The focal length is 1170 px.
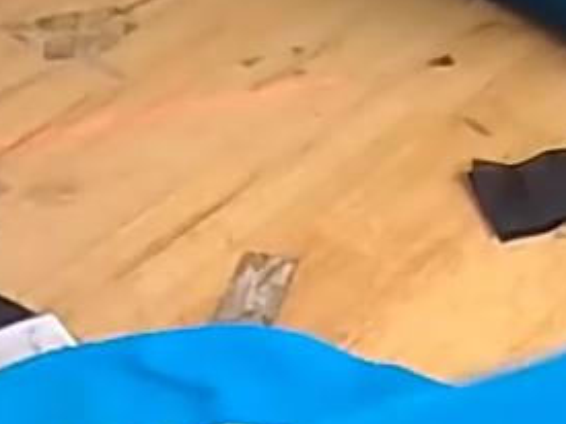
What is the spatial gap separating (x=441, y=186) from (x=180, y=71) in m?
0.22

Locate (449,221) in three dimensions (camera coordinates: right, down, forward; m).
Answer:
(0.101, 0.006, 0.707)

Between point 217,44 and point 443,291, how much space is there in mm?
290

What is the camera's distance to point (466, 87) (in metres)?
0.81

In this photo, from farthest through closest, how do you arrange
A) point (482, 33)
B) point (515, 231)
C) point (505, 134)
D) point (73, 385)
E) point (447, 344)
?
point (482, 33)
point (505, 134)
point (515, 231)
point (447, 344)
point (73, 385)

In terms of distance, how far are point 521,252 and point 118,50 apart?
34.2 cm

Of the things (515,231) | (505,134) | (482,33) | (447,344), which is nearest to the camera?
(447,344)

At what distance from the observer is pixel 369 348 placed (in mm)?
625

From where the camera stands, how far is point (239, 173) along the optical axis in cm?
74.1

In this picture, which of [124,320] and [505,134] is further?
[505,134]

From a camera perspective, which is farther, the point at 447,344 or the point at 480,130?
the point at 480,130

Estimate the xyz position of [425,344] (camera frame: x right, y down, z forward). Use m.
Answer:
(0.076, 0.071, 0.625)

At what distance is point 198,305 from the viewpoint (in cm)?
66.0

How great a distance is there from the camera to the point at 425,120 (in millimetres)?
779

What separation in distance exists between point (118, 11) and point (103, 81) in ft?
0.28

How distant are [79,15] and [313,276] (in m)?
0.33

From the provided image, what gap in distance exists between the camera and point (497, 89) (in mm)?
802

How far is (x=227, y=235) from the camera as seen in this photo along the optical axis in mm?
698

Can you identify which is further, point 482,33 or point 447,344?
point 482,33

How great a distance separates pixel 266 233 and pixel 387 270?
0.252ft

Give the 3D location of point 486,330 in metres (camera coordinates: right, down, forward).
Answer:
(0.110, 0.064, 0.632)

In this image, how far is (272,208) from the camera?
2.344 ft

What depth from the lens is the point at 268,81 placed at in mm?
827
